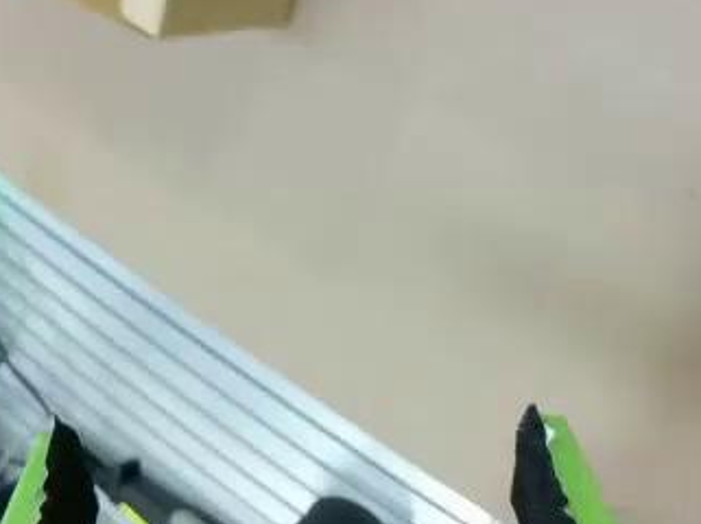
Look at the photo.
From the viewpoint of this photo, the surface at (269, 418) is 617mm away.
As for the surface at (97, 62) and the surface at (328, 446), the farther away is the surface at (328, 446).
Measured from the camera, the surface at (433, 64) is 310mm away.
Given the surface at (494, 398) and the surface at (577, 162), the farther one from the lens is the surface at (494, 398).
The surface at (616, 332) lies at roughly 308mm from the camera.
